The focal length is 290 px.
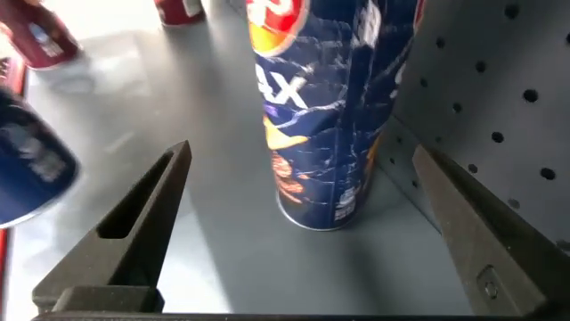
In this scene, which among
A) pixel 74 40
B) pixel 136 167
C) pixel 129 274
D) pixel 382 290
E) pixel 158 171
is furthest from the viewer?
pixel 74 40

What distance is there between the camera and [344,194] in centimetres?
16.5

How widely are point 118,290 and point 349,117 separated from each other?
3.66 inches

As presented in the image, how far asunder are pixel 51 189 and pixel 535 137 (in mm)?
242

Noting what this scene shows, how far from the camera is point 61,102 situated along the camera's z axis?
31.5 centimetres

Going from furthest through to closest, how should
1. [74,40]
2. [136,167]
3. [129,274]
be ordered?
1. [74,40]
2. [136,167]
3. [129,274]

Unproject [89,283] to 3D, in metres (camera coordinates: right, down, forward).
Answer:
(-0.043, 0.027, 0.064)

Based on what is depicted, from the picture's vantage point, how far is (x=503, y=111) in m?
0.123

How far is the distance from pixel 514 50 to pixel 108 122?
1.034 feet

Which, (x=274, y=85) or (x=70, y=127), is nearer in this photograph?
(x=274, y=85)

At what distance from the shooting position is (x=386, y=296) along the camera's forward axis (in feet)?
0.565

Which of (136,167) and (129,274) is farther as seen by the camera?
(136,167)

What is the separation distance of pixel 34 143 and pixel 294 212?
15.4 cm

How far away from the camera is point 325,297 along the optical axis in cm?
17.6

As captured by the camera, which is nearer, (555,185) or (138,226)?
(138,226)

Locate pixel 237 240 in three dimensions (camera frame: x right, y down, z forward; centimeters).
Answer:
(-3.3, 5.6, 20.4)

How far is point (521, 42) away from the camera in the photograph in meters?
0.107

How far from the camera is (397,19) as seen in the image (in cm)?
8.7

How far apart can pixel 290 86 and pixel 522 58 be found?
8.8 cm

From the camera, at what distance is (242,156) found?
9.68 inches

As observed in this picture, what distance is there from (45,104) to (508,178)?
412 mm

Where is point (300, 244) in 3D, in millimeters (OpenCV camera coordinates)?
(11, 57, 197)

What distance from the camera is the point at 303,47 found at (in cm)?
9.3
